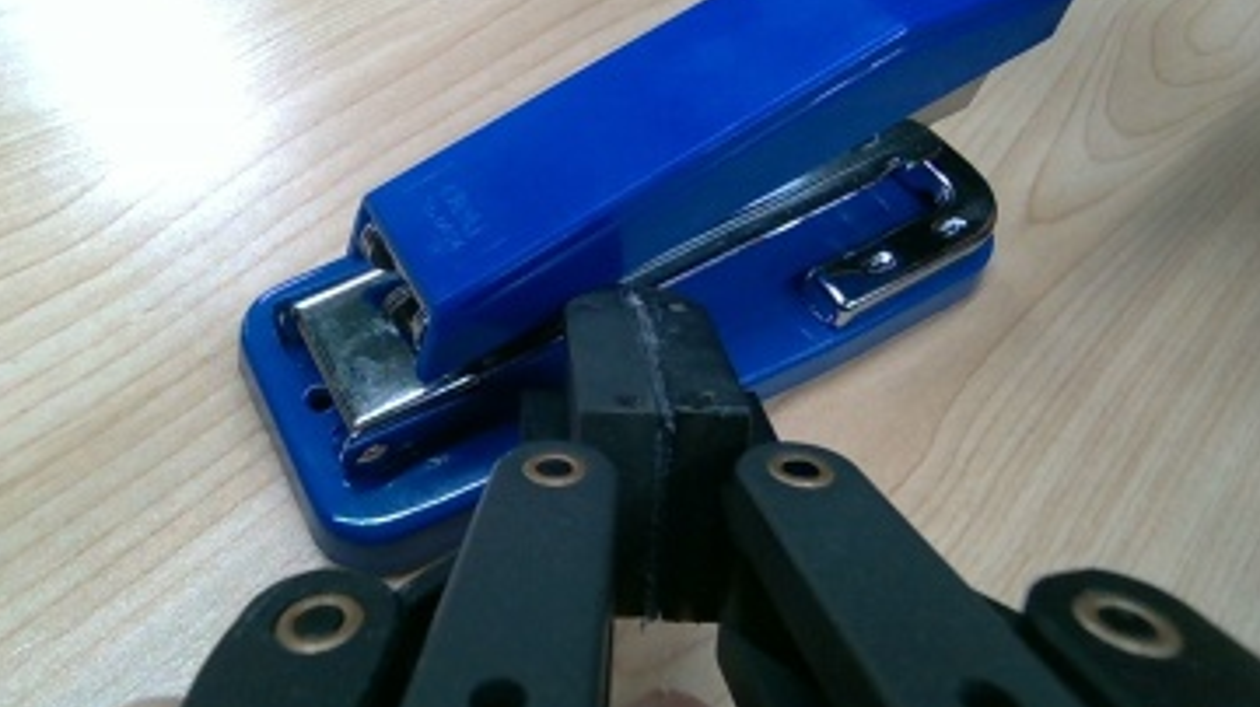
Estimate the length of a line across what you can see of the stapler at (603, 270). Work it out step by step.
Real span: about 12.9 cm
Edge pixels: (280, 444), (1051, 29)
Apparent span = sqrt((1051 - 280)^2 + (444 - 29)^2) = 876 px
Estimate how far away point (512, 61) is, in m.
0.176
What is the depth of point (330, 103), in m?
0.164
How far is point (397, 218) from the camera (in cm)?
9.7
